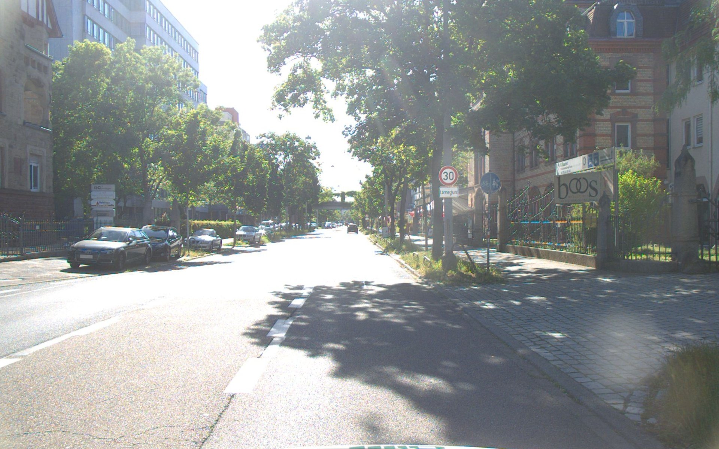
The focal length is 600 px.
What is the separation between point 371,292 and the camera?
14.0 metres

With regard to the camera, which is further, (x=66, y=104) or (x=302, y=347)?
(x=66, y=104)

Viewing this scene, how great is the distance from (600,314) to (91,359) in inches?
285

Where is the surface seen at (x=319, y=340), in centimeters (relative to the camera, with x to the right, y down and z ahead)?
(-62, 154, 813)

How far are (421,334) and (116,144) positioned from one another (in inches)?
1537

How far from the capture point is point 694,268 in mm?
14332

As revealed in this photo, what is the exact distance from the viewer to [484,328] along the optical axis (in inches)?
361

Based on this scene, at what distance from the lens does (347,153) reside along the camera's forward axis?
45699mm

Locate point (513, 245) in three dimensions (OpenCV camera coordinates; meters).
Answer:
(6.48, 1.03, 26.50)

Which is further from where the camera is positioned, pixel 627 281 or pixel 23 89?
pixel 23 89

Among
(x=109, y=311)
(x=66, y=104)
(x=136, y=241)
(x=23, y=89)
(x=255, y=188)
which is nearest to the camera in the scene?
(x=109, y=311)

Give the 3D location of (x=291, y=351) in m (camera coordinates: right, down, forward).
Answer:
(-0.91, 1.52, 7.40)

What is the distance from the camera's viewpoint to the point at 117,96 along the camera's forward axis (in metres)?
43.4

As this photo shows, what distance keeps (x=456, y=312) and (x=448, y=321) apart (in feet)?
3.74

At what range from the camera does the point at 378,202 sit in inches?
2331

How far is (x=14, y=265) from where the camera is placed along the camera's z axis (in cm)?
2285

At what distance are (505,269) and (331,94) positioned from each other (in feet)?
37.3

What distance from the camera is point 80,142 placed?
43468 millimetres

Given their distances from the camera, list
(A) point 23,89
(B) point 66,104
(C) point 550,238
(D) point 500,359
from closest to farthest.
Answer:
(D) point 500,359
(C) point 550,238
(A) point 23,89
(B) point 66,104

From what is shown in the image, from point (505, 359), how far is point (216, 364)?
10.8ft

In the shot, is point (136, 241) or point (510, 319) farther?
point (136, 241)

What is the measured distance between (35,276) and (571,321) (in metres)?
17.8

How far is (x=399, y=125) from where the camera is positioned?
784 inches
